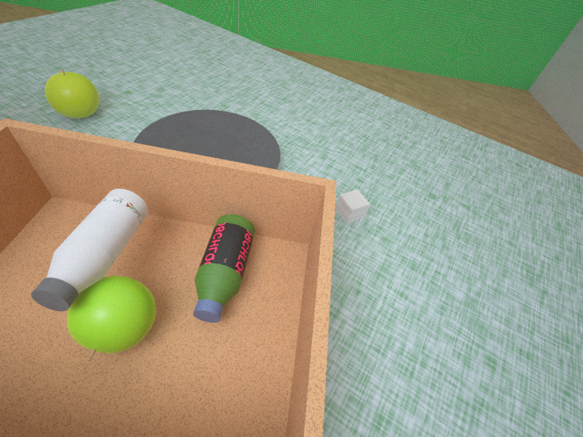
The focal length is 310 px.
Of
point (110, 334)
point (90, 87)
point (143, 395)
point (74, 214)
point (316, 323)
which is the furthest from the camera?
point (90, 87)

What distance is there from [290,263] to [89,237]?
236mm

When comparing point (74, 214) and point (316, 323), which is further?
point (74, 214)

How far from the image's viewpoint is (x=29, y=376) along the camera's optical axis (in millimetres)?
305

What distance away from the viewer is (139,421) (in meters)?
0.293

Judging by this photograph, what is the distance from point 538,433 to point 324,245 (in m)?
0.309

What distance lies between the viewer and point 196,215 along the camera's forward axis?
438 mm

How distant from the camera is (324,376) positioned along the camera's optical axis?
23.0 cm

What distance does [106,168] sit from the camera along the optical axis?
39.2cm

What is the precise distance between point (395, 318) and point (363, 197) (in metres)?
0.184

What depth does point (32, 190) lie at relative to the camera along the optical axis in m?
0.413

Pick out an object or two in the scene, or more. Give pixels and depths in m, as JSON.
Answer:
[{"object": "bottle", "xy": [222, 266], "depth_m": 0.352}, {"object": "cube", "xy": [352, 205], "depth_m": 0.471}]

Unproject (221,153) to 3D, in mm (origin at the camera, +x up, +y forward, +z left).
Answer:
(117, 558, 126)

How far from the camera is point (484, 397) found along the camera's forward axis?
0.350 metres

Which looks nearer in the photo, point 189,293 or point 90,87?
point 189,293

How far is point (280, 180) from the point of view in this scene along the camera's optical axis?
0.369 m

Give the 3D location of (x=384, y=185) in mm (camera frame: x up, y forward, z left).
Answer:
(60, 566, -168)

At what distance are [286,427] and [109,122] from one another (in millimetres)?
576
